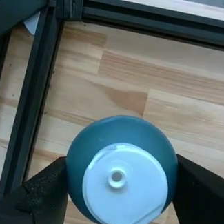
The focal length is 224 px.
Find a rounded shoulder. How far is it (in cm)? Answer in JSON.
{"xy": [77, 165], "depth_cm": 8.8}
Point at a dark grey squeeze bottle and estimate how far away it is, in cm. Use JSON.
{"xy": [120, 169], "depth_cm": 7.8}
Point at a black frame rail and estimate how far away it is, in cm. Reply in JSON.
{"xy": [22, 103], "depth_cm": 21.8}
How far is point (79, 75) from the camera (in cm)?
23.5
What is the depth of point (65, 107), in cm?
23.6
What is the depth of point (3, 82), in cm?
24.0
